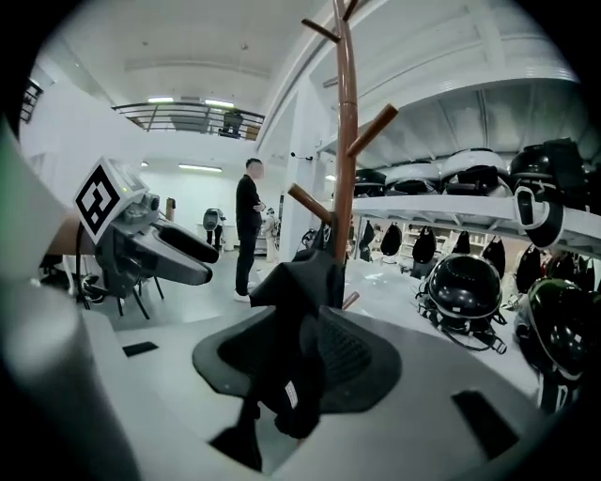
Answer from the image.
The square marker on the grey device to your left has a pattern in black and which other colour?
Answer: White
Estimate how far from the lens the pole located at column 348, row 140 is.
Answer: 19 centimeters
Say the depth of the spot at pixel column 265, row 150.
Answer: 282 centimeters
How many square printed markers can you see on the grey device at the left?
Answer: One
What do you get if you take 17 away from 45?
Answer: Taking 17 away from 45 leaves 28.
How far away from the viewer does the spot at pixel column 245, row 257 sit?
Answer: 162 centimeters
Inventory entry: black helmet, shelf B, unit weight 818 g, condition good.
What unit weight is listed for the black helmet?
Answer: 818 g
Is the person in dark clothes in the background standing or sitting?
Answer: The person is standing upright.
